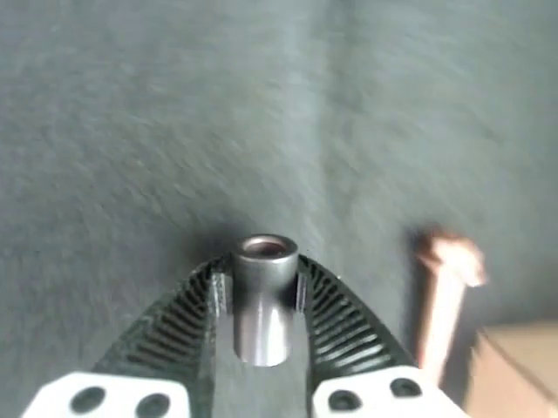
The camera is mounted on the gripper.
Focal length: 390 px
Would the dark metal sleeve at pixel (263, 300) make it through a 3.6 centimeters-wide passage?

Yes

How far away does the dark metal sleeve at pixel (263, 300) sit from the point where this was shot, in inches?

4.7

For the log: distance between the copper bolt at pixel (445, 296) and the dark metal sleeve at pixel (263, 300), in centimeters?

9.7

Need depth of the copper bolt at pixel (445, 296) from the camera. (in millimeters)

177

